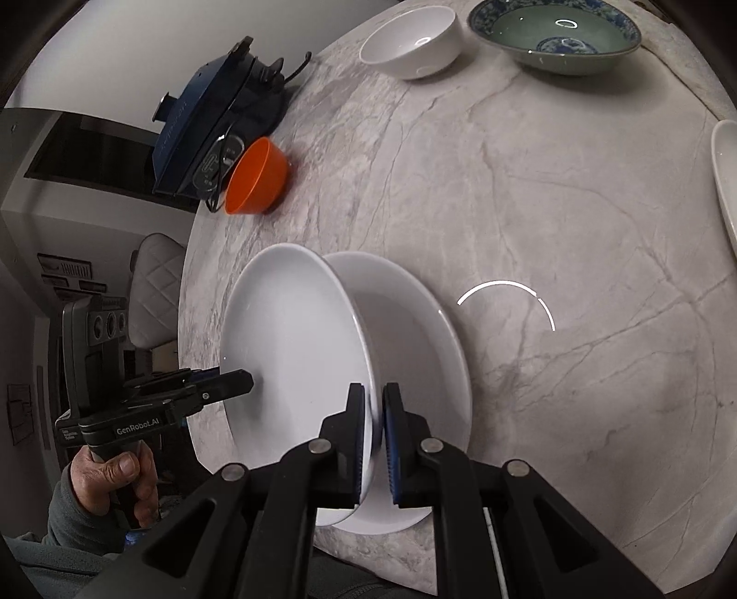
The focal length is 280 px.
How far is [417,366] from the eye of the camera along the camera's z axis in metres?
0.169

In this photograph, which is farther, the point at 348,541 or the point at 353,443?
the point at 348,541

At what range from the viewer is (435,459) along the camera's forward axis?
2.87 inches

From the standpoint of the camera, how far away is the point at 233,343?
21.2 cm

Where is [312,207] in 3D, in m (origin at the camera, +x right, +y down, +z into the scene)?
(-0.062, -0.120, 0.282)

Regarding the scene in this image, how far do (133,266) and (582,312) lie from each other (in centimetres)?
255.5

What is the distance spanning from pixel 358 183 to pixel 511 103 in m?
0.157

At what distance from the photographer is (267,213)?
1.131 feet

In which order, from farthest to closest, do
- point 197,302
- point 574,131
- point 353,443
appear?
1. point 197,302
2. point 574,131
3. point 353,443

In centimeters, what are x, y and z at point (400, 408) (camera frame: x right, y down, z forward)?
(1.1, 3.3, 10.1)

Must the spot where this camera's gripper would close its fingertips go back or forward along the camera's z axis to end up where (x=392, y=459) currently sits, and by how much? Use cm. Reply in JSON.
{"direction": "back", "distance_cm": 5.2}

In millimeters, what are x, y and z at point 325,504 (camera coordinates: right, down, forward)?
(-12, 51, 65)

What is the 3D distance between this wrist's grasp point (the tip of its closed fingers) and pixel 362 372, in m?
0.024

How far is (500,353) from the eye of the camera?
15.4 cm

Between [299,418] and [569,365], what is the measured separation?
17.9 centimetres

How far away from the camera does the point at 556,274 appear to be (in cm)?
13.5

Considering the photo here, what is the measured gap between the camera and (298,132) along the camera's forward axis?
33.4 centimetres

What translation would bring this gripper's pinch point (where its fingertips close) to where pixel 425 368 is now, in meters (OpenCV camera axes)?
(0.032, -0.007, 0.036)

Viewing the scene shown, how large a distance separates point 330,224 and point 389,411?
0.680 ft

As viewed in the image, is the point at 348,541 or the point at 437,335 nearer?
the point at 437,335

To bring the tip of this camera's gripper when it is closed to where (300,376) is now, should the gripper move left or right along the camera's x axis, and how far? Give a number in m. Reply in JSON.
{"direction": "left", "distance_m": 0.049}

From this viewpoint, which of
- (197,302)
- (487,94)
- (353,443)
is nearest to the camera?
(353,443)

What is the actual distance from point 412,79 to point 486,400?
306 millimetres

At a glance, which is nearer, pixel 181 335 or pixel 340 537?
pixel 340 537

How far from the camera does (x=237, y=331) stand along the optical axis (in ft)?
0.690

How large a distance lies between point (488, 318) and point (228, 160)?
482 millimetres

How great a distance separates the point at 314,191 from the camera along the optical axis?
0.932ft
